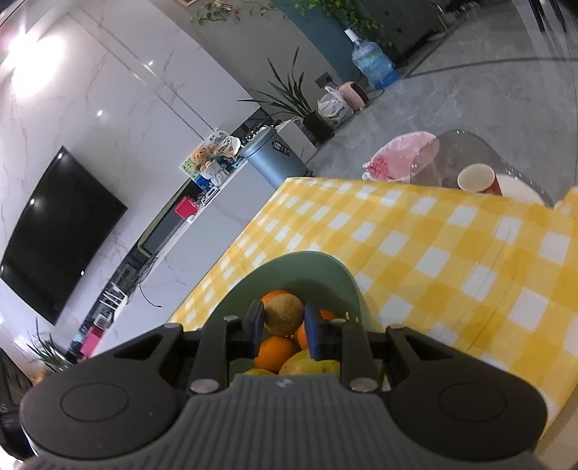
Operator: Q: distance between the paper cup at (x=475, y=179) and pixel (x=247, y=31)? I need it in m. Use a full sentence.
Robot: A string stretched from the paper cup at (x=475, y=179) to pixel (x=247, y=31) would measure 2.073 m.
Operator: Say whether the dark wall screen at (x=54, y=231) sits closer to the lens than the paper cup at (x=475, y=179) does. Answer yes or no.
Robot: no
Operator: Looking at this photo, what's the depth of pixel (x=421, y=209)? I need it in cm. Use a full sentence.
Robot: From the lens, pixel (x=421, y=209) is about 27.6 cm away.
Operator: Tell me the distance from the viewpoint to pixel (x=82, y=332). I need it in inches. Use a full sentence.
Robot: The camera is separated from pixel (x=82, y=332) by 66.1 in.
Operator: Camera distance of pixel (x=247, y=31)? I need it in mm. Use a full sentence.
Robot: The distance from the camera to pixel (x=247, y=31) is 1634 mm.
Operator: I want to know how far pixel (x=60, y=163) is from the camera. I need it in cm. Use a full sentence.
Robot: Measured from the camera, pixel (x=60, y=163) is 129.9 cm away.
